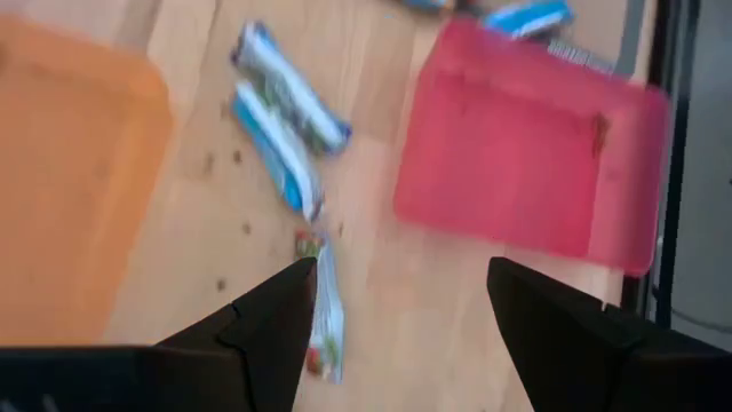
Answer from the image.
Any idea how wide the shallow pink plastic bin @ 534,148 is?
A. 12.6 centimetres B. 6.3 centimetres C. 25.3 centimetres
C
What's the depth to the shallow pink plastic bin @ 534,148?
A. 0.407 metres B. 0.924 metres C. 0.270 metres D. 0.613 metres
A
